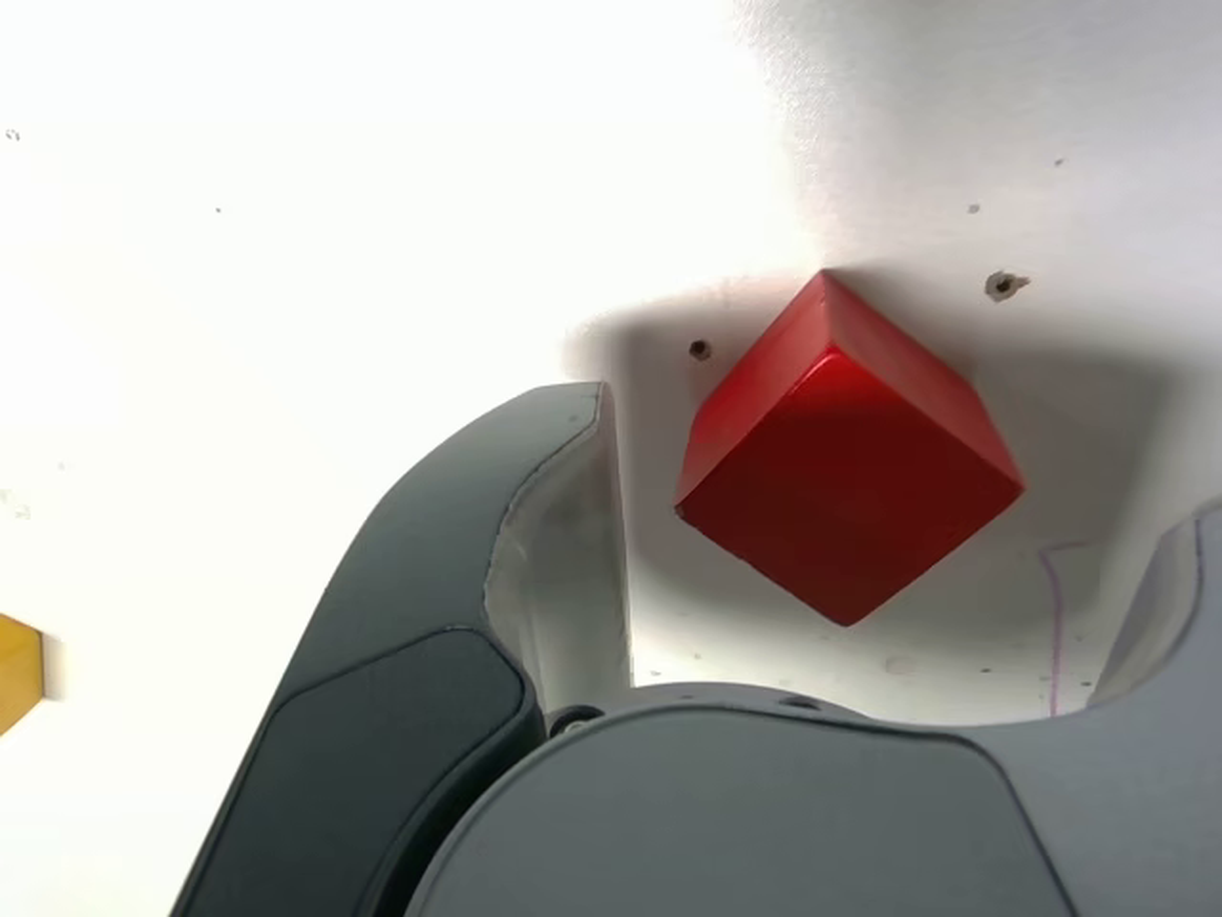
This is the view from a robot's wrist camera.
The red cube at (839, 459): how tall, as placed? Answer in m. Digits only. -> 0.042
